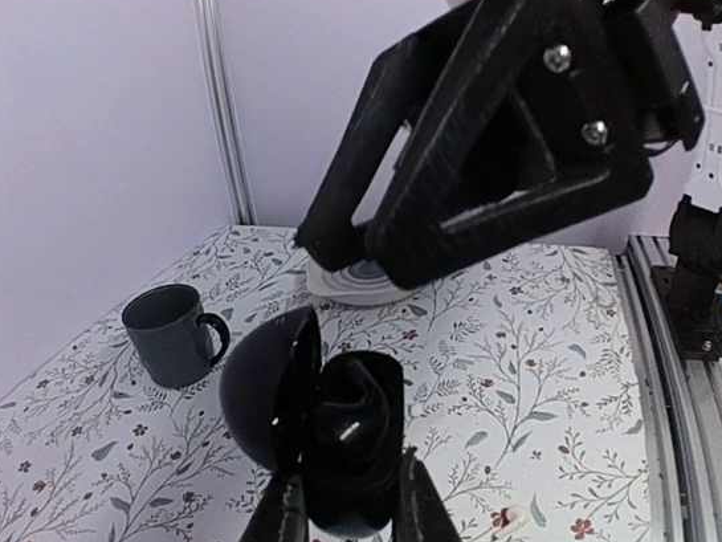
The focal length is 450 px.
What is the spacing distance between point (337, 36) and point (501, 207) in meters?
0.69

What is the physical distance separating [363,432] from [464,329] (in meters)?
0.45

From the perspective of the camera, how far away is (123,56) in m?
0.58

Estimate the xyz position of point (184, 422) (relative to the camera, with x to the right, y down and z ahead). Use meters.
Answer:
(-0.177, 0.154, 0.417)

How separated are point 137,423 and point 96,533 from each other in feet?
0.45

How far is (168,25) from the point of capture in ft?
2.12

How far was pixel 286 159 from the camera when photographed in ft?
2.70

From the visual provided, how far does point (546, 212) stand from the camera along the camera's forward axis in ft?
0.33

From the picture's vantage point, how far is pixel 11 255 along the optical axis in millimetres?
453

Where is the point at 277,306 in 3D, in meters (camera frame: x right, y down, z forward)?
(-0.111, 0.048, 0.593)

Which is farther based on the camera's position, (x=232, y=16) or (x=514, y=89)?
(x=232, y=16)

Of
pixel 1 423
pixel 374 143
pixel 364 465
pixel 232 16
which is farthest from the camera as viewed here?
pixel 232 16

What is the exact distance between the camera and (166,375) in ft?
1.48

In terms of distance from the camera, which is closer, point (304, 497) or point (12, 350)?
point (304, 497)

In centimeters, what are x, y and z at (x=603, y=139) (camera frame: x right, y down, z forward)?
(6.0, -3.2, 9.7)

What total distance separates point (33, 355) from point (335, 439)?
60.6 centimetres

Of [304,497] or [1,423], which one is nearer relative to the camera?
[304,497]

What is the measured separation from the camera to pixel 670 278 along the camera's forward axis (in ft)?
1.72

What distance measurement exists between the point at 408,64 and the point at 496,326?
425 mm

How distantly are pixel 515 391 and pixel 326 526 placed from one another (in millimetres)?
375

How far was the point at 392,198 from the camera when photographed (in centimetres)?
8.9

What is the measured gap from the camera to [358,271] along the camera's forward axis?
639 mm

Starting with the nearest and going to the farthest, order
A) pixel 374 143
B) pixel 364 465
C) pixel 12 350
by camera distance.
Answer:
pixel 364 465 < pixel 374 143 < pixel 12 350
